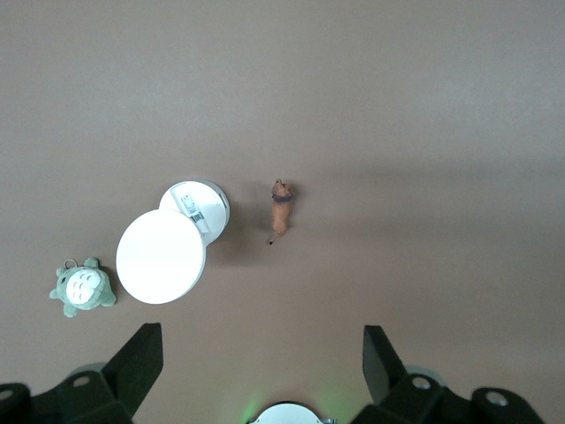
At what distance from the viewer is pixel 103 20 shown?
21.74 inches

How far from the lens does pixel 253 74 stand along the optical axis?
0.57 meters

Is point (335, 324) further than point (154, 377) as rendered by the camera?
Yes

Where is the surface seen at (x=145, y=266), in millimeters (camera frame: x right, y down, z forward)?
(-172, 62, 419)

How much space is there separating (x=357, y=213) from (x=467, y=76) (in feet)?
0.95

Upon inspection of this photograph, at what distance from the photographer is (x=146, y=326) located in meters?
0.15

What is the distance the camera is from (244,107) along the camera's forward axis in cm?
58.3

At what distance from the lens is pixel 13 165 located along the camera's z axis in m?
0.61

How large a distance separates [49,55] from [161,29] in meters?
0.20

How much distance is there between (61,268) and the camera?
2.154ft

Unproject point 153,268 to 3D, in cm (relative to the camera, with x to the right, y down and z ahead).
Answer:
(-16.2, 6.4, 41.8)

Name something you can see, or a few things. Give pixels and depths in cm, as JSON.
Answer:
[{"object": "lion statue", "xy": [281, 206], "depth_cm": 55.6}]

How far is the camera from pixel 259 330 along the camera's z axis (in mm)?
687

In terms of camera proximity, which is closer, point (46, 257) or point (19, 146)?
point (19, 146)

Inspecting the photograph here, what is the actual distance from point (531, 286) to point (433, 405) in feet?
2.33

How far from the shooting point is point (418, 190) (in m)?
0.61

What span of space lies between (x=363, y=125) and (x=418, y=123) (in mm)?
94

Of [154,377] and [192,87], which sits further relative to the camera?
[192,87]
